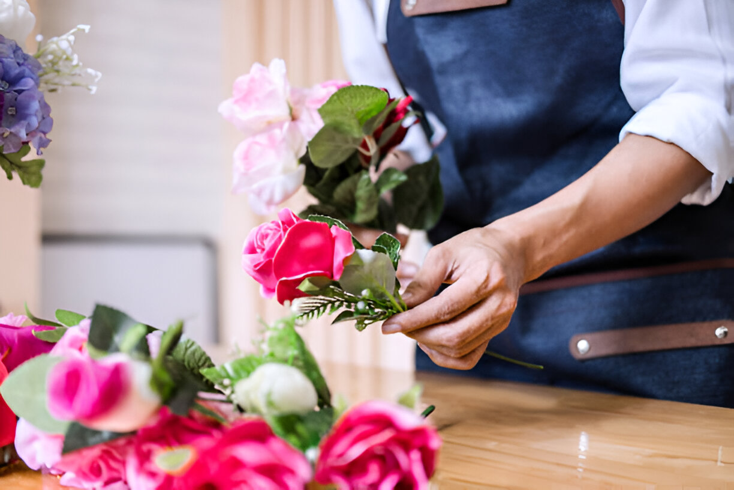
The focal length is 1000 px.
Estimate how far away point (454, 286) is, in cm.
76.7
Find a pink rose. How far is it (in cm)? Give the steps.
Position in the image: (102, 393)
Edge pixels: (46, 384), (159, 399)
Size in the image = sqrt((159 - 46)**2 + (399 - 384)**2) = 114 px
Physical size ~ 6.3 cm
Distance = focal length * physical size / size in the image = 1000 * 6.3 / 114 = 55.3 cm
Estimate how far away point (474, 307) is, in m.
0.789
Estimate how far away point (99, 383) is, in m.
0.546
